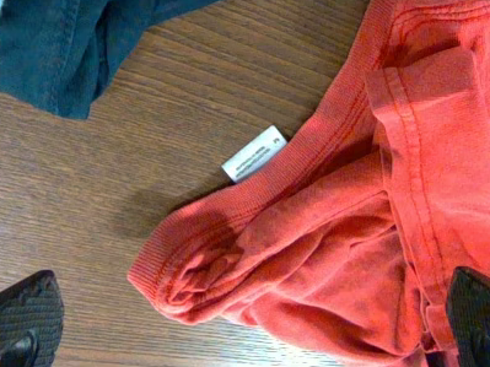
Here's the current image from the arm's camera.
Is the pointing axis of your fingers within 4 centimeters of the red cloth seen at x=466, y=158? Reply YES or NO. NO.
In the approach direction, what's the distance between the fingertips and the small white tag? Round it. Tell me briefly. That'd be 11 centimeters.
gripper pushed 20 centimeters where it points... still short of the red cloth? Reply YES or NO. NO.
